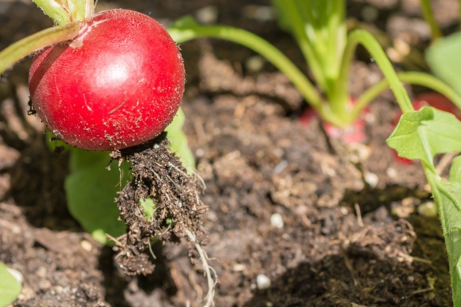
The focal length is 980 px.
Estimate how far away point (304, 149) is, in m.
0.257
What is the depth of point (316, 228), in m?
0.233
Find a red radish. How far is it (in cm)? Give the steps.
Location: (109, 83)
Endpoints: (37, 112), (179, 54)
Size in pixels = √((179 - 37)² + (112 - 54)²) = 153 px
True size ≈ 3.1 cm
Depth = focal length · true size / size in pixels = 980 · 3.1 / 153 = 19.9 cm
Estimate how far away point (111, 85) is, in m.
0.195
